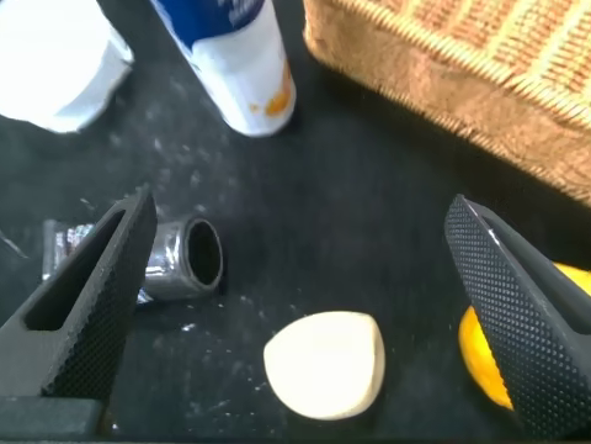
1. Would a ruler show the bun seen at (325, 361) as wider than 130 mm?
No.
